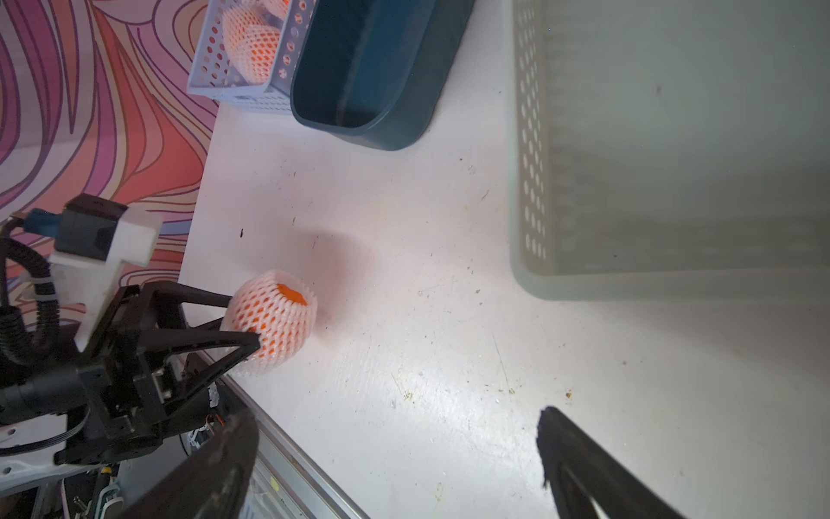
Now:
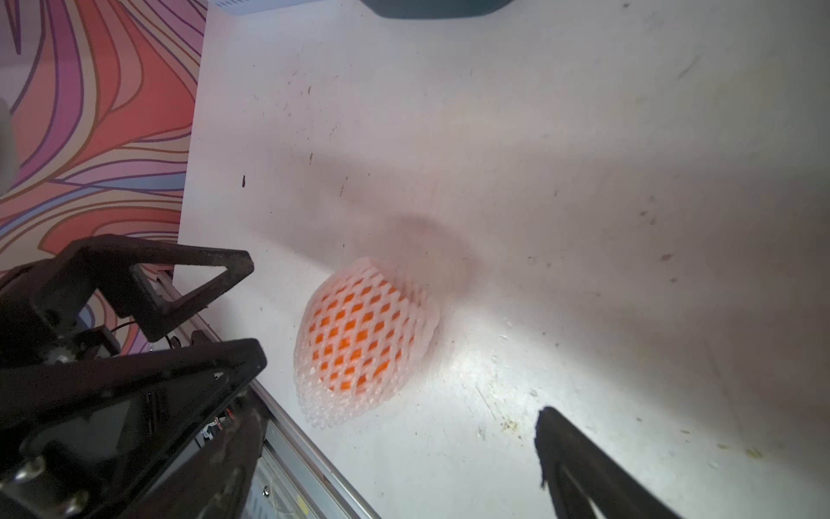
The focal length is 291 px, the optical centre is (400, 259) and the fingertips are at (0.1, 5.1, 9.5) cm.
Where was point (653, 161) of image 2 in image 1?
[472, 241]
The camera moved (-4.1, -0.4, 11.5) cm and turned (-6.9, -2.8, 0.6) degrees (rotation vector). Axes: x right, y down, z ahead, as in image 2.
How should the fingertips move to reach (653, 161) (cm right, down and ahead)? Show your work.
Same point in image 1: (472, 241)
Lens distortion: small
With the camera's turn undone = (472, 241) rotated by (6.9, 2.8, -0.6) degrees = (488, 204)
Shift in x = 488 − 653 = -165 px
Pixels from centre = 488 − 400 = 88 px
Depth = (focal length × move right − pixels from centre × move ahead) ÷ shift = (291 × (-4.1) − 88 × 11.5) ÷ (-165) = (-1193.1 − 1012) ÷ (-165) = -2205.1 ÷ (-165) = 13.4 cm
Right of the camera ≈ 11.7 cm
Down from the camera ≈ -4.1 cm
Offset = (right, down, depth) − fingertips = (11.7, -4.1, 13.4) − (0.1, 5.1, 9.5) = (11.6, -9.2, 3.9) cm
Between the fingers? no
